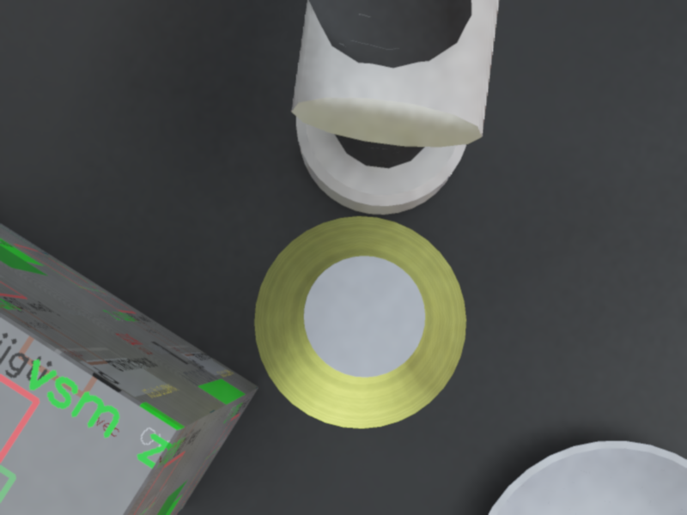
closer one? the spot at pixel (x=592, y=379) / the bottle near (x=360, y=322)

bottle near (x=360, y=322)

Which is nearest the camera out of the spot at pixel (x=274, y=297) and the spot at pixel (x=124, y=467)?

spot at pixel (x=124, y=467)

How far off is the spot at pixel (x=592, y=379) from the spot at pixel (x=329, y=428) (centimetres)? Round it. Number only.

12

